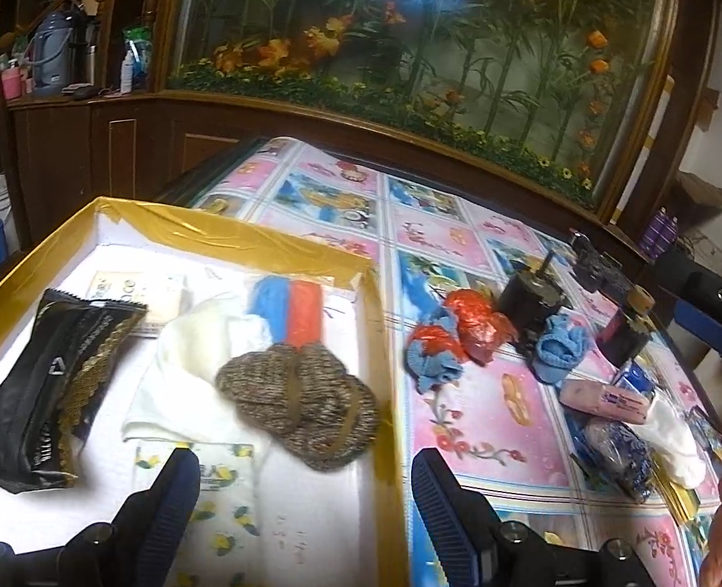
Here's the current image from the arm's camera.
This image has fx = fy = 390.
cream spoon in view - No.
blue cloth (x, y) - column 560, row 349
pink packet visible - Yes.
more distant: the surface at column 131, row 100 or the black packet - The surface at column 131, row 100.
